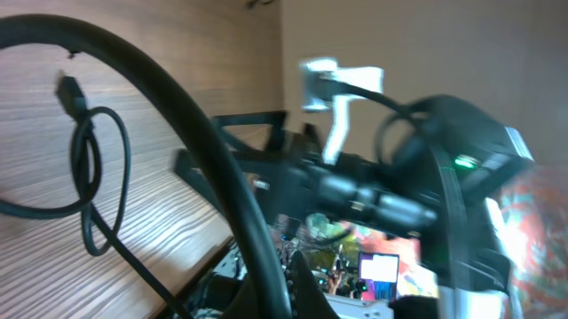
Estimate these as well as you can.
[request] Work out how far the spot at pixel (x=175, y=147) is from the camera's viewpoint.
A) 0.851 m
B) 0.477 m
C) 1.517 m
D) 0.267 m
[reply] B)
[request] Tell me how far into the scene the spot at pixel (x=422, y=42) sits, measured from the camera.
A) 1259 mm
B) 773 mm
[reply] B)
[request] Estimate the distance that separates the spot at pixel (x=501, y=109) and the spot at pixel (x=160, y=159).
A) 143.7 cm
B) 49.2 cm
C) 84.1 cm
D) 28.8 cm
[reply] C)
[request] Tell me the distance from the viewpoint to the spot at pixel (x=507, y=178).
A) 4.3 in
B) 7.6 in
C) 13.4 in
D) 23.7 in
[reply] B)
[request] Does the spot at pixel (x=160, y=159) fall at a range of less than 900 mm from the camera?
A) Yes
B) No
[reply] A)
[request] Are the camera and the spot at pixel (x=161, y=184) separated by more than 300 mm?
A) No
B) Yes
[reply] B)
